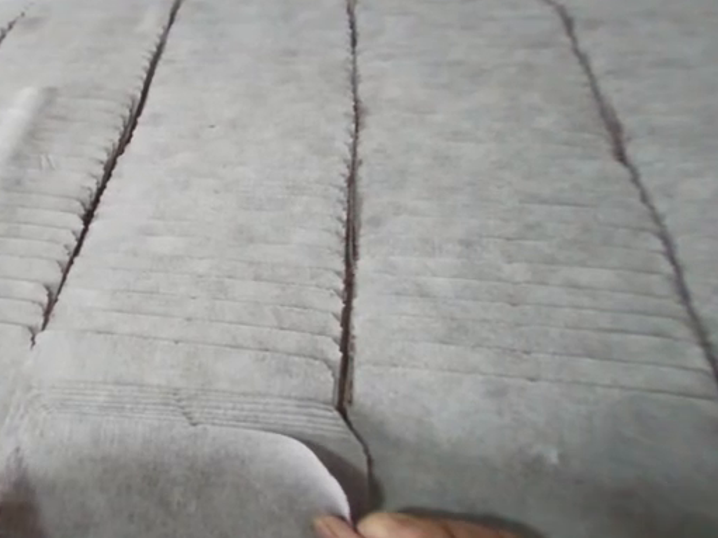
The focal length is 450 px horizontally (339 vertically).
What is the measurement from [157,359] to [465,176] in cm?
24.3

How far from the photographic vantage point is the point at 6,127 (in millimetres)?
280

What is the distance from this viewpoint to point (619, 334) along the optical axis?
28.3cm

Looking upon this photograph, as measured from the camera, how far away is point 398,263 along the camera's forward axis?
0.932 feet

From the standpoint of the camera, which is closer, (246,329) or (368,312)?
(246,329)

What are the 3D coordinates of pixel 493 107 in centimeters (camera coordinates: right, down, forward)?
(8.5, -15.0, 37.9)

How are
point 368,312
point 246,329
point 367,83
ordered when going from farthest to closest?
point 367,83 → point 368,312 → point 246,329

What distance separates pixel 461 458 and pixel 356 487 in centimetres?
5.0

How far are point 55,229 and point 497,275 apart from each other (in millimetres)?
261

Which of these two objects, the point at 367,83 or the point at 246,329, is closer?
the point at 246,329

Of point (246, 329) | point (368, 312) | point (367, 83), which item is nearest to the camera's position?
point (246, 329)

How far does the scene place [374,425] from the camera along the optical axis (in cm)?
22.9

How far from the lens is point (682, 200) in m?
0.351

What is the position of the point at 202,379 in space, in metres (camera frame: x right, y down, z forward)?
(-0.075, 0.074, 0.215)

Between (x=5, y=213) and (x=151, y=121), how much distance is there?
14.7 centimetres

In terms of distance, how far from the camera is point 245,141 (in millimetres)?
317

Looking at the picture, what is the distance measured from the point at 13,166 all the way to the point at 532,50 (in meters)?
0.409

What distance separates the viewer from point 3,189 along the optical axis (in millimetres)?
246

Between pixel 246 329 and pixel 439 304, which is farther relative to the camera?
pixel 439 304

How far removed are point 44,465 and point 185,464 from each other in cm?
6.6

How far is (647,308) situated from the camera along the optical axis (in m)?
0.299

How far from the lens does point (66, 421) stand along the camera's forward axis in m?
0.179

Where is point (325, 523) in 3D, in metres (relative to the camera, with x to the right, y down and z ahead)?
(-0.013, 0.136, 0.187)
